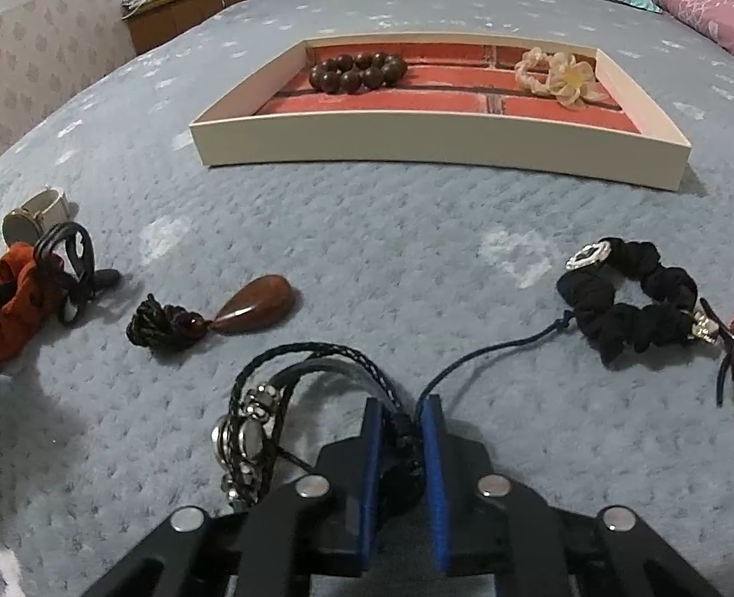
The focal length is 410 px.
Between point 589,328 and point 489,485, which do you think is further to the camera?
point 589,328

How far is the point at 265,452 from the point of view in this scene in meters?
0.120

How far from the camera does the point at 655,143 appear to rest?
0.600 ft

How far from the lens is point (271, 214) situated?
22.1 cm

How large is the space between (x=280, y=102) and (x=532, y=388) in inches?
12.68

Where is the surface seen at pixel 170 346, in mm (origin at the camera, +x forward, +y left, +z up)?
(164, 86, -21)

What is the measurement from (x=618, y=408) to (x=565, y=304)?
51 millimetres

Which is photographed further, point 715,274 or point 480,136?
point 480,136

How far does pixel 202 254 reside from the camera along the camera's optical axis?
207 mm

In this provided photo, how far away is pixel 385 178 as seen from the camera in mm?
232

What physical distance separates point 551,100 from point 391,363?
28.4 cm

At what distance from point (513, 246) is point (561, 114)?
174mm

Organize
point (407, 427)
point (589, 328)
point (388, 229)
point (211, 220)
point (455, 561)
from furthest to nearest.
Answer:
point (211, 220) → point (388, 229) → point (589, 328) → point (407, 427) → point (455, 561)

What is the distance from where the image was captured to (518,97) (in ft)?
0.985

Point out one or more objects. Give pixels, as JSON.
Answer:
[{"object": "braided bracelet", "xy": [326, 360]}]

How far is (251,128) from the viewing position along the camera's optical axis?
0.242 m

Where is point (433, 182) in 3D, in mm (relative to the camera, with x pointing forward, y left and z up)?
(225, -37, 66)

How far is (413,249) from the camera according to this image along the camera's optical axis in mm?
189
